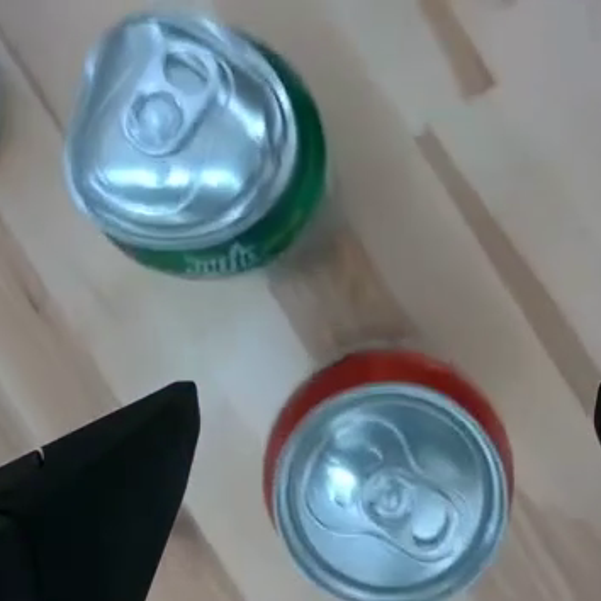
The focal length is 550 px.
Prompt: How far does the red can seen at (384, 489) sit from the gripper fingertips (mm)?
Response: 23 millimetres

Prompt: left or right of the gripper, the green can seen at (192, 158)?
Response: left

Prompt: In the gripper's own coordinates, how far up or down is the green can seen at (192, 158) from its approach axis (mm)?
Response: up 46 millimetres

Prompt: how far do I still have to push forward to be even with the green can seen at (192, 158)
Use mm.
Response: 23 millimetres

